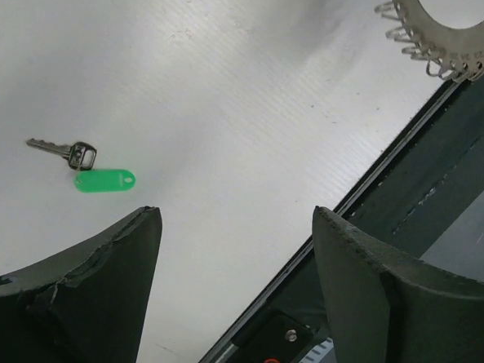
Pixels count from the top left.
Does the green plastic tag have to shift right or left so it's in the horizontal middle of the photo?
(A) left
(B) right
(B) right
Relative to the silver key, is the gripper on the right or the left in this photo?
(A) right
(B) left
(A) right
